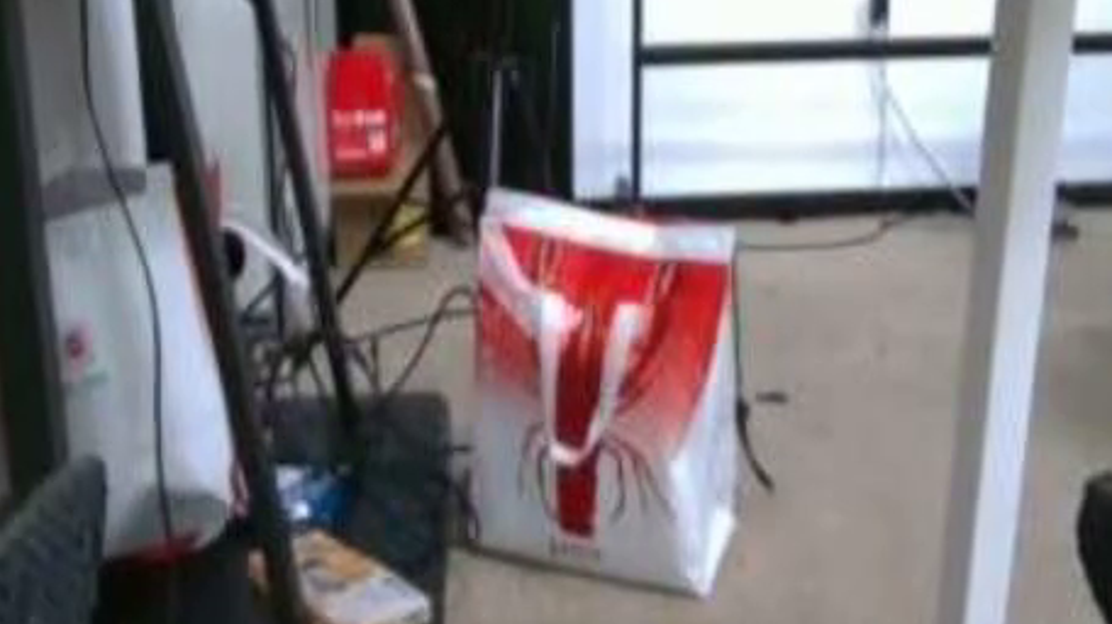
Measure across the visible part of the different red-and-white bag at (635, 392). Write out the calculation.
Actual size ≈ 29.3 cm
Opposite edges: (477, 388), (733, 396)
Size in the image = √((733 - 477)² + (396 - 388)²) = 256 px
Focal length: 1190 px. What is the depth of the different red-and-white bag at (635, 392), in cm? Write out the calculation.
Depth = focal length · actual size / size in the image = 1190 · 29.3 / 256 = 136.2 cm
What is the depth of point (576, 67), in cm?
292.6
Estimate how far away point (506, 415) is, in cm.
138.2
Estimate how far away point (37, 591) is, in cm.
9.9
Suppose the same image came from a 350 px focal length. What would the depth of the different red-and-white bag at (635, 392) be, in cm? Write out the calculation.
Depth = focal length · actual size / size in the image = 350 · 29.3 / 256 = 40.1 cm
